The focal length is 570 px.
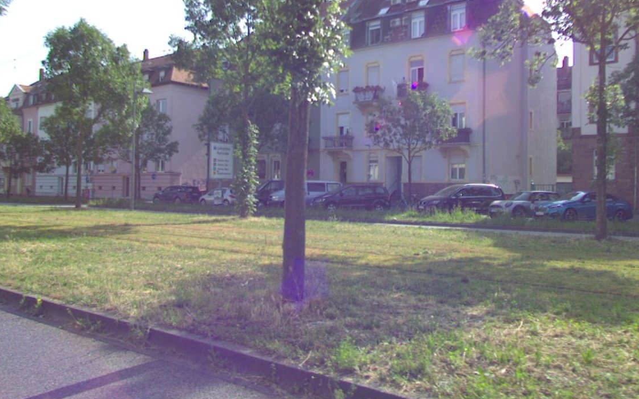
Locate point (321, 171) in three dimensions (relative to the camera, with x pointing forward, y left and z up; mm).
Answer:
(46652, -175, 2218)

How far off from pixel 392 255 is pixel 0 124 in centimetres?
3540

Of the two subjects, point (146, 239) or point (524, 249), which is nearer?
point (524, 249)

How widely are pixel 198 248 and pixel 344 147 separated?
3380 cm

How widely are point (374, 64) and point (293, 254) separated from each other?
34.1 m

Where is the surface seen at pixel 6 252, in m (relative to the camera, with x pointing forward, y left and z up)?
(11.26, 6.07, -1.00)

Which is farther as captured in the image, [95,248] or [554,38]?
[554,38]

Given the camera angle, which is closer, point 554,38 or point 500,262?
point 500,262

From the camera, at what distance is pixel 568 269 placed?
9.40 meters

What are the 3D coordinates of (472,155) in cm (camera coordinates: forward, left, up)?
(3831, -1036, 293)

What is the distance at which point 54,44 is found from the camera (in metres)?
29.3

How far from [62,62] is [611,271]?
27897 millimetres

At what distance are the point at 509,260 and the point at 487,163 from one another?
28.4 m

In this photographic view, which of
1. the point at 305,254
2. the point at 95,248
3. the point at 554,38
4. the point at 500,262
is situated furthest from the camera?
the point at 554,38

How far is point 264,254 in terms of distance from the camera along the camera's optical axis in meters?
11.4

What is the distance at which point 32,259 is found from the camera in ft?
34.4

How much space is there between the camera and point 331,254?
11239 mm

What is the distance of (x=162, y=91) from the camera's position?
60.6m

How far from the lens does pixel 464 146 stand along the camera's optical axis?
3747 cm

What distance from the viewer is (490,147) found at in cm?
3769

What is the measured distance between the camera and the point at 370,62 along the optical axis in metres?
43.5

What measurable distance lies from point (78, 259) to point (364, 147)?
34953mm

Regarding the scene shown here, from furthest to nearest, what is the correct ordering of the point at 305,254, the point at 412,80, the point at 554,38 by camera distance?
1. the point at 412,80
2. the point at 554,38
3. the point at 305,254
